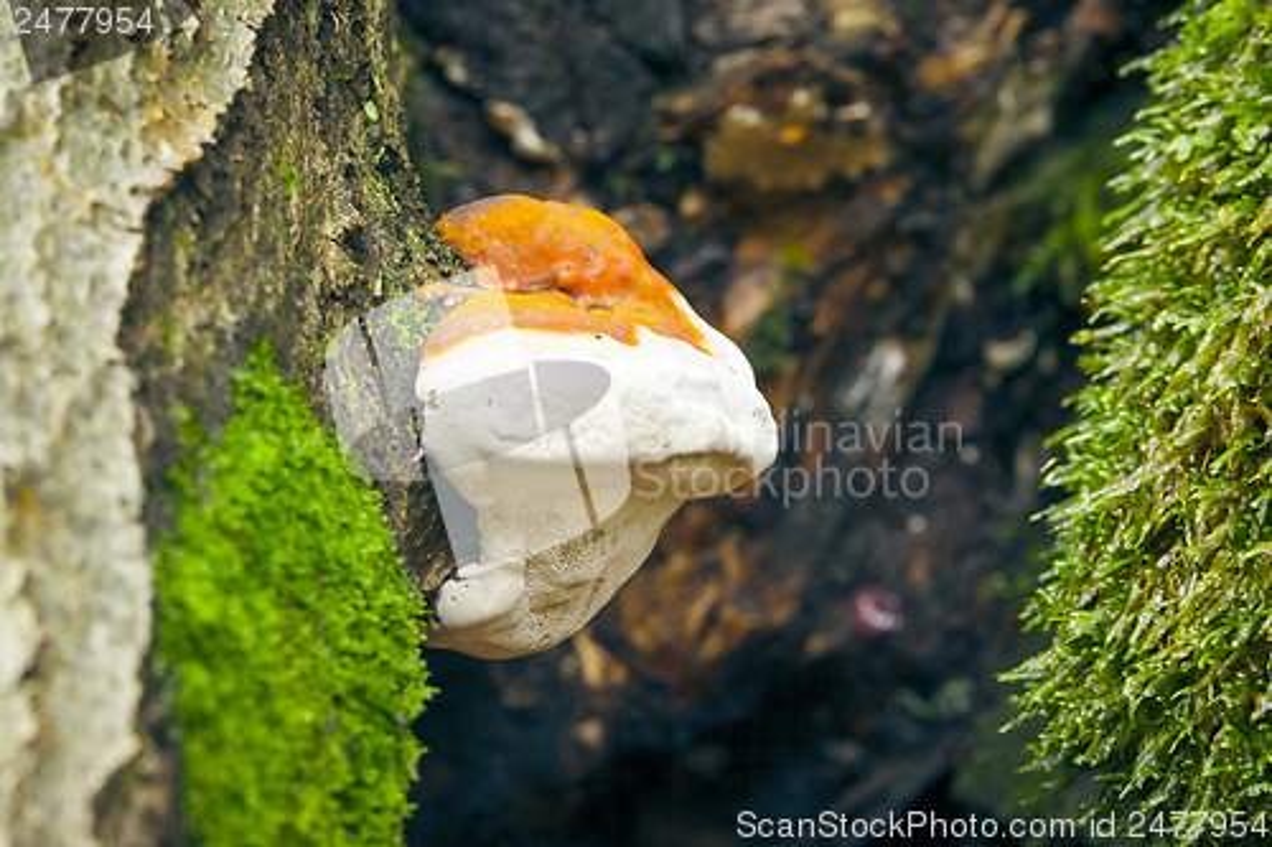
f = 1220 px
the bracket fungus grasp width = 0.085 m
